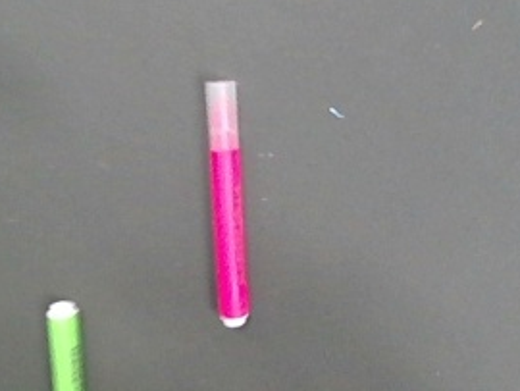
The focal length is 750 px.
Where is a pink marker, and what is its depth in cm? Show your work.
Position in the image: (228, 205)
Edges: (220, 82), (234, 326)
Span in pixels = √((234 - 220)² + (326 - 82)²) = 244 px
Actual span ≈ 13.2 cm
Distance from the camera = focal length × actual span / span in pixels = 750 × 13.2 / 244 = 40.6 cm
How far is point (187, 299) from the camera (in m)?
0.41
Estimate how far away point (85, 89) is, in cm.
39.2
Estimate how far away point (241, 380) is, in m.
0.42
